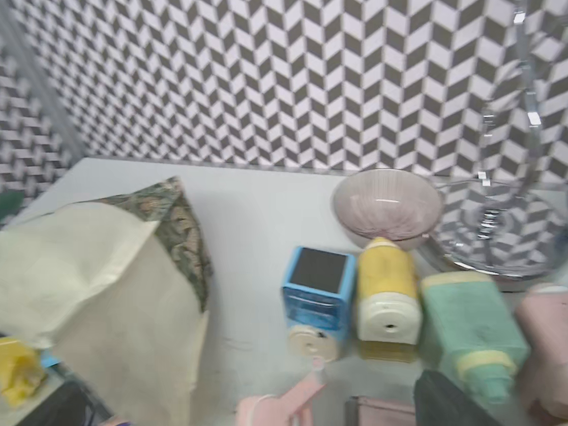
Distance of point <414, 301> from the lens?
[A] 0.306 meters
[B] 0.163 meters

A

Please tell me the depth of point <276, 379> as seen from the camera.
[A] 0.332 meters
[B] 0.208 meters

A

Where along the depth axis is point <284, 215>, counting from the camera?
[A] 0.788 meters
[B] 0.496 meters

B

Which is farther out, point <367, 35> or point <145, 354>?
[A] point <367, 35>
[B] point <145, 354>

A

